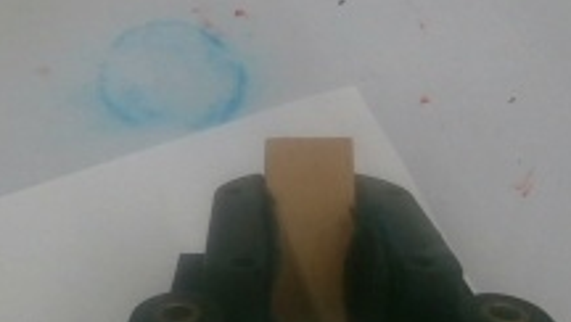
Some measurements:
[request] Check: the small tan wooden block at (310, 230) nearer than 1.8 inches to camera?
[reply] no
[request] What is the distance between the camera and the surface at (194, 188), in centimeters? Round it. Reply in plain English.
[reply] Measured from the camera, the surface at (194, 188) is 17 centimeters away.
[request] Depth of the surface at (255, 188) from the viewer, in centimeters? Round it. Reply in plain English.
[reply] The camera is separated from the surface at (255, 188) by 10 centimeters.
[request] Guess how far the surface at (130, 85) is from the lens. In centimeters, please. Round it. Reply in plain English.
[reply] In camera coordinates, the surface at (130, 85) has a depth of 19 centimeters.
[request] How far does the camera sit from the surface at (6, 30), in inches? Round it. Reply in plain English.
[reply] The camera sees the surface at (6, 30) at a depth of 8 inches.
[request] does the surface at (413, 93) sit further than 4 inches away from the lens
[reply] yes
